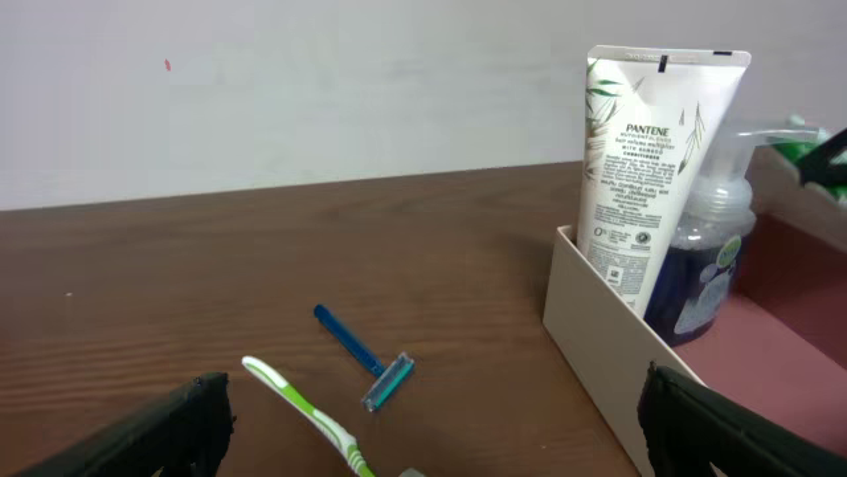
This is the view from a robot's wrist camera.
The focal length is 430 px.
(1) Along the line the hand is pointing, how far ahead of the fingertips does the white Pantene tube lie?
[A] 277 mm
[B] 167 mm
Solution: B
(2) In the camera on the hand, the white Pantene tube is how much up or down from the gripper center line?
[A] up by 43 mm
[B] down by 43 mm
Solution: A
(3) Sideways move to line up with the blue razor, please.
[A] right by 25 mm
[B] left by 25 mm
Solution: B
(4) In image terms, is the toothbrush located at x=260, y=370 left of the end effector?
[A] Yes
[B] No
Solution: A
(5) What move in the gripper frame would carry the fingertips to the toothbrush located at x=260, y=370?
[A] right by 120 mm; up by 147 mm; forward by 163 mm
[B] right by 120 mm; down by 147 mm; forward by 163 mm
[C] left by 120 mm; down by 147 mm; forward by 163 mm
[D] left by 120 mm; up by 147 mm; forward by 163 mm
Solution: C
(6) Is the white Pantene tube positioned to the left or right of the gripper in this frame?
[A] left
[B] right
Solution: B
